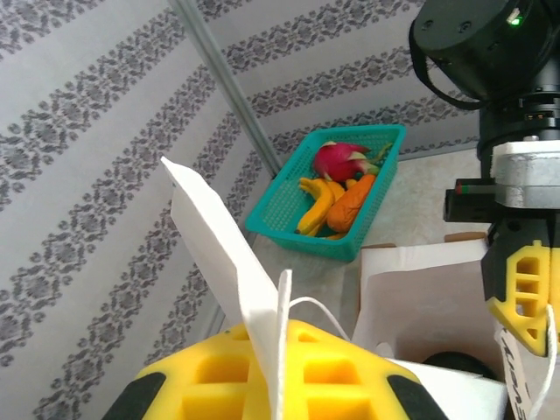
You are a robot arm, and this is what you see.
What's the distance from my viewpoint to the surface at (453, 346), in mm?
396 mm
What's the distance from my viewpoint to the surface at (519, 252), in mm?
194 mm
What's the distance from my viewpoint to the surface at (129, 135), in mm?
634 mm
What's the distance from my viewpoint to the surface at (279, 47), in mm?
802 mm
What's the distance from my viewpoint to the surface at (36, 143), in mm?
491 mm
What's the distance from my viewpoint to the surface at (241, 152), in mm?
949 mm
